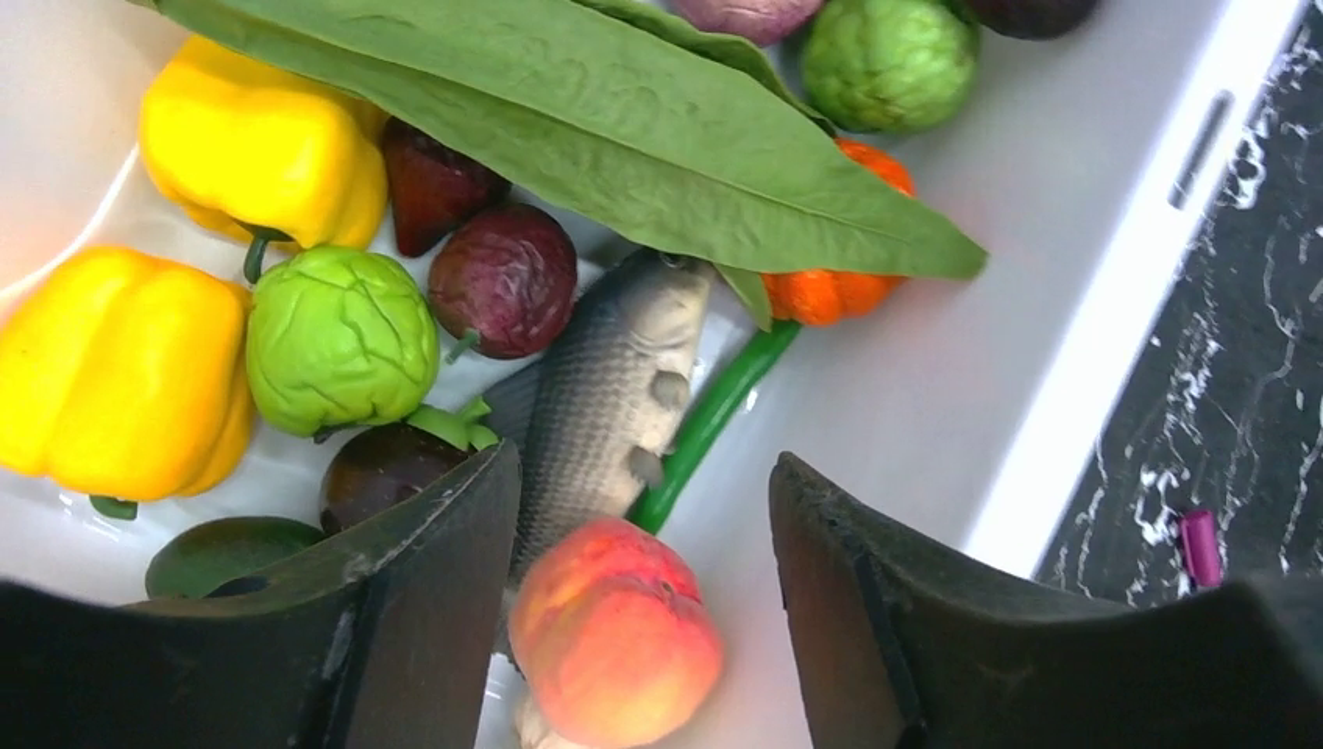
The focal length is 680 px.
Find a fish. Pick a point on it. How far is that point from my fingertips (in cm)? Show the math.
Where the fingertips would meet: at (640, 466), depth: about 14.9 cm
Fish: at (590, 406), depth: about 26.4 cm
Forward = object depth - fingertip depth = 26.4 - 14.9 = 11.5 cm
Right of the fingertips: about -2.1 cm
Down from the fingertips: about -0.9 cm
Straight-line distance = sqrt(forward^2 + right^2 + down^2) = sqrt(11.5^2 + (-2.1)^2 + (-0.9)^2) = 11.7 cm
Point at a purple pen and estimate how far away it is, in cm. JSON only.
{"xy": [1197, 523], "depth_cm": 35.6}
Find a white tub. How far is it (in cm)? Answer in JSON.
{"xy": [944, 398], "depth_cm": 21.3}
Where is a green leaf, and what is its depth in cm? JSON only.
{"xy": [631, 128], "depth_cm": 21.6}
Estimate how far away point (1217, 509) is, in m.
0.369
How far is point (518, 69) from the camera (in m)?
0.202
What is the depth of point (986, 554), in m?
0.179
